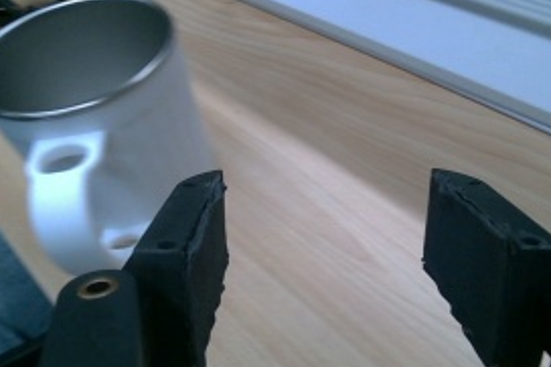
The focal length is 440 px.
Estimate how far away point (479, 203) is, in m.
0.084
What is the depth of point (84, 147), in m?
0.164
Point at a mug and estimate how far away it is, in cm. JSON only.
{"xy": [75, 78], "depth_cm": 20.7}
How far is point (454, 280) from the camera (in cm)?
8.9
